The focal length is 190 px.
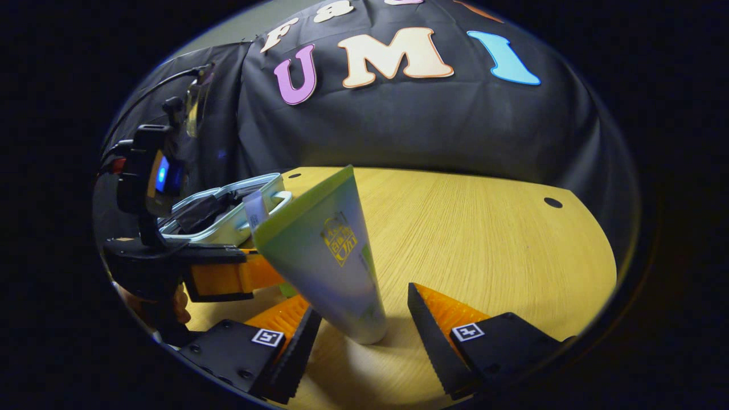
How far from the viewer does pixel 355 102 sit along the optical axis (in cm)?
55.1

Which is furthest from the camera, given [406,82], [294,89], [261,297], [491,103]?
[294,89]

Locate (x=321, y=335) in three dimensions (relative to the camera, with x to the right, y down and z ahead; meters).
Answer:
(-0.043, 0.140, 0.138)

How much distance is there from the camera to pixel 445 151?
511 mm

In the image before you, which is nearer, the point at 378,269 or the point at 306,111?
the point at 378,269

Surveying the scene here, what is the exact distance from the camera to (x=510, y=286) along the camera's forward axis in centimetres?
14.8

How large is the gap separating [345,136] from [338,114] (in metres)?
0.108

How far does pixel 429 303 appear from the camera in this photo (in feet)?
0.350

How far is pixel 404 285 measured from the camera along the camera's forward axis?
0.628ft

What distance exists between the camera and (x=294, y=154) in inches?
31.46

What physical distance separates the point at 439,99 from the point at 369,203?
0.430 meters

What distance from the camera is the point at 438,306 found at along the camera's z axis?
0.100 metres

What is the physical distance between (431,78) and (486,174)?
1.279 ft

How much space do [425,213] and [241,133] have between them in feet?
3.930

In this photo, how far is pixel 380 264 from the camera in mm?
228

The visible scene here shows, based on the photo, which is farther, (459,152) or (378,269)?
(459,152)

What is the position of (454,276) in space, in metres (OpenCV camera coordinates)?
(0.109, 0.090, 0.188)
